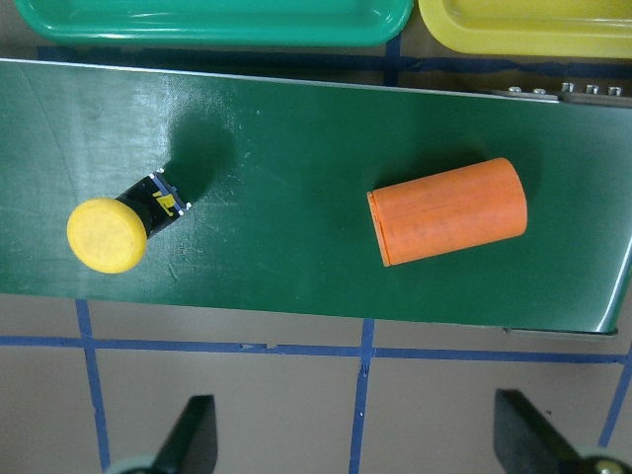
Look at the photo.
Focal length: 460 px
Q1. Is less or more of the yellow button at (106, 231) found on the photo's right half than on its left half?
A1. Less.

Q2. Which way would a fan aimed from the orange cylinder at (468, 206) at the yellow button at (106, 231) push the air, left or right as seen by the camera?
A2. Left.

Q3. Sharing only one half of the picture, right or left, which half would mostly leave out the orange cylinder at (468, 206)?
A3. Left.

